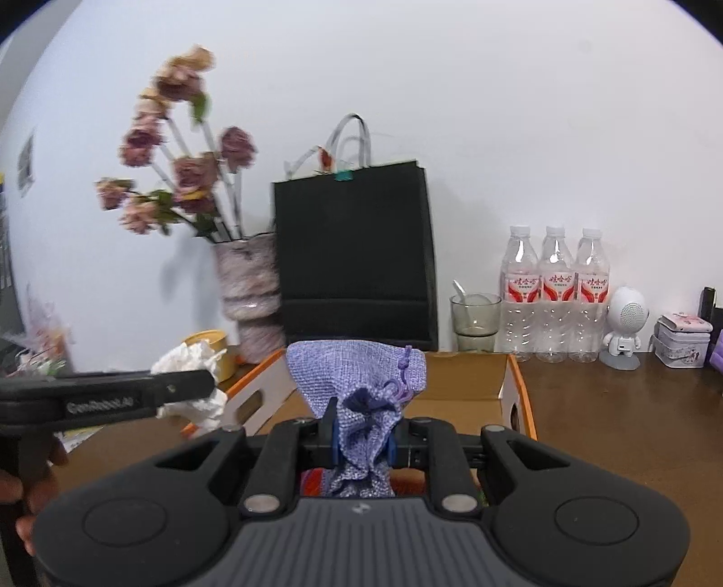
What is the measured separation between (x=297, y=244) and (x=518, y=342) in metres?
0.398

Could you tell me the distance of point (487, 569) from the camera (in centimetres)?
3.8

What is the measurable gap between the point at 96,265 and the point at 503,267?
124.8 cm

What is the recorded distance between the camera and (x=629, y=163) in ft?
1.280

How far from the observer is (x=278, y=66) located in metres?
0.516

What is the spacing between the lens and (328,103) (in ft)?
1.718

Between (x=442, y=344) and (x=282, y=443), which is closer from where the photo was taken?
(x=282, y=443)

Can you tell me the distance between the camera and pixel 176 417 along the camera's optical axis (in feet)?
1.493

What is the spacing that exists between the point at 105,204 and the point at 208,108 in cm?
31.7

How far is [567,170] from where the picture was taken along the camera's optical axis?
0.439m

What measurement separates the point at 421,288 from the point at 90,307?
4.159 feet

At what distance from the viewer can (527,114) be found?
0.428 metres

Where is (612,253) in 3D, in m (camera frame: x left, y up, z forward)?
(-0.435, 0.125, 0.457)

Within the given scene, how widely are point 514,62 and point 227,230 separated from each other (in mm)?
587

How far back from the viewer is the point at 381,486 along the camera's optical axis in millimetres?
108

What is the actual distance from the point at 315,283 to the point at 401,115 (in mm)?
330

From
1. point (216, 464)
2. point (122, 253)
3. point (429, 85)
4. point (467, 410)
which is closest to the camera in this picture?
point (216, 464)

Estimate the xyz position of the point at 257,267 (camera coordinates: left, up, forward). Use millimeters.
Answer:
(184, 101, 565)

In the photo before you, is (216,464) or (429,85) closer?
(216,464)

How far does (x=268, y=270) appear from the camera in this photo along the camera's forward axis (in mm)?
581

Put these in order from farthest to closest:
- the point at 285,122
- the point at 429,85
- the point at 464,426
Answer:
1. the point at 285,122
2. the point at 429,85
3. the point at 464,426

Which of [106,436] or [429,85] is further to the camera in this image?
[429,85]

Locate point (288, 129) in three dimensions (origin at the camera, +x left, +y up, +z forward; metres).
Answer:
(0.144, 0.381, 0.563)
